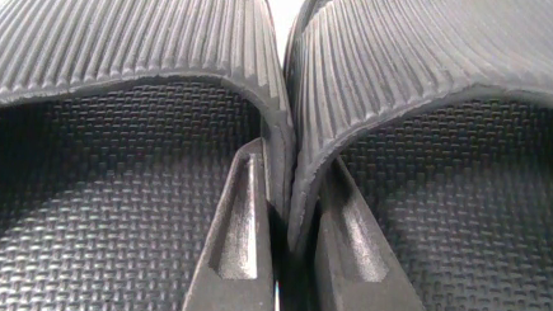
Q: Camera distance of point (x=548, y=137) in mm?
A: 126 millimetres
Q: Estimate, in the real 3D scene, the distance from point (x=198, y=109) to point (x=165, y=132). In mm, please.
A: 12 millimetres
Q: What's the camera depth reading for point (x=216, y=140) in mm?
A: 124 millimetres
Q: distance camera point (x=198, y=109)
In mm, please.
A: 126 millimetres
Q: How far are point (x=220, y=130) and point (x=533, y=147) from each other in mm?
A: 93 millimetres
Q: how far apart point (x=548, y=137) and point (x=216, y=140)
In mm, please.
A: 98 millimetres
Q: If I'm looking through this camera, how far away is point (x=533, y=147) in mm?
A: 126 millimetres
